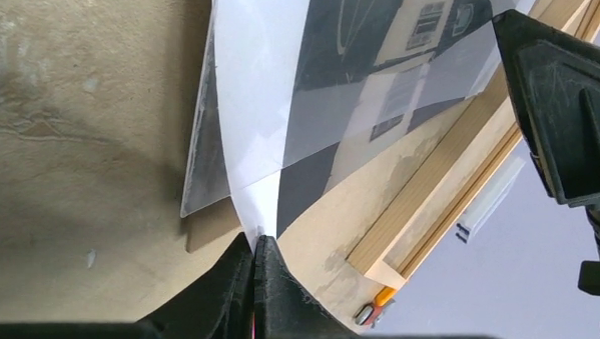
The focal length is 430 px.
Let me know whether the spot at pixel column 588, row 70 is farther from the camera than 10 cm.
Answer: Yes
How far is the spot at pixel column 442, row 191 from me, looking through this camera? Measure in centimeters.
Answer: It's about 53.5 cm away.
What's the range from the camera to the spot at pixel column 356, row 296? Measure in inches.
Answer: 20.2 in.
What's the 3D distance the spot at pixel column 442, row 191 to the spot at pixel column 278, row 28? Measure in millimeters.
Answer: Just about 456 mm.
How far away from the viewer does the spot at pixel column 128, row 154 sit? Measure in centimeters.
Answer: I'd estimate 11.0 cm.
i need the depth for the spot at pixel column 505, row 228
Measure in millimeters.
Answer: Somewhere near 913 mm.
